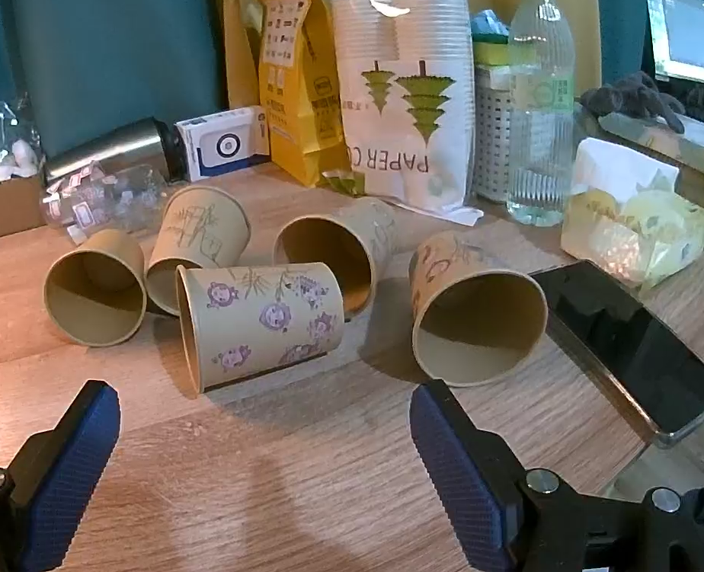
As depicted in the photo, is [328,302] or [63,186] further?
[63,186]

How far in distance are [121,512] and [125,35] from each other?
0.525 meters

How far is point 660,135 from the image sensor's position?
383 millimetres

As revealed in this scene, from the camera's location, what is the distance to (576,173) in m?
0.356

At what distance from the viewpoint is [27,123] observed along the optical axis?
46.4cm

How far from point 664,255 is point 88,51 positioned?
2.048ft

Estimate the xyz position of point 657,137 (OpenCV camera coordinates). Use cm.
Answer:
(31.7, -14.0, 38.6)

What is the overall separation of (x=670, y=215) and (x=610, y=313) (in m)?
0.109

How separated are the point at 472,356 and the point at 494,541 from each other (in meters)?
0.206

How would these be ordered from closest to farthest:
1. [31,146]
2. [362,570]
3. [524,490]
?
[524,490], [362,570], [31,146]

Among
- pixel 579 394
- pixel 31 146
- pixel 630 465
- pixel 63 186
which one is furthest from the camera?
pixel 31 146

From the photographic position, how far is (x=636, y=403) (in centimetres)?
22.1

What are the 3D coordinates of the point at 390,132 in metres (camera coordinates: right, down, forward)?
(0.039, -0.143, 0.428)

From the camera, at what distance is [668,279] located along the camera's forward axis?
328 millimetres

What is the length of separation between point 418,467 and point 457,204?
11.45 inches

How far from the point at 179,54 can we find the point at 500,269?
1.627 ft

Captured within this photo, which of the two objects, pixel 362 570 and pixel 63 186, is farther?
pixel 63 186

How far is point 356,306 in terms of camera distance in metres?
0.299

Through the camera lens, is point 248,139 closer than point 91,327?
No

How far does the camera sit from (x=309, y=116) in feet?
1.597

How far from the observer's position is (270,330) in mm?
233

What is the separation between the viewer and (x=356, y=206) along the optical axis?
320mm

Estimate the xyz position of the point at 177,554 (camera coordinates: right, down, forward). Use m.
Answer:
(-0.067, 0.115, 0.164)
